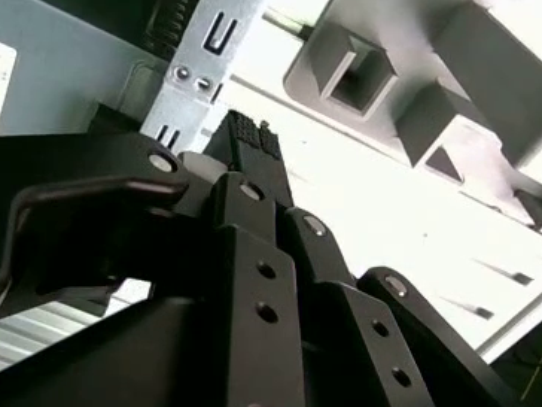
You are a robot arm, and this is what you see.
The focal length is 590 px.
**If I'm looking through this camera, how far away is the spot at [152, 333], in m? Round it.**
I'd estimate 0.08 m.

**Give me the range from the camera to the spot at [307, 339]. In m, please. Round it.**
Roughly 0.11 m from the viewpoint.

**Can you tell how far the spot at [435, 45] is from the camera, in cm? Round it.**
Roughly 35 cm.

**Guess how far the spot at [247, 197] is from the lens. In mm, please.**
128 mm or so.

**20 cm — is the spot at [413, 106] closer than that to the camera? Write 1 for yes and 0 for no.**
0

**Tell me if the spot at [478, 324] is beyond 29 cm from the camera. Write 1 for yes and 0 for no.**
1

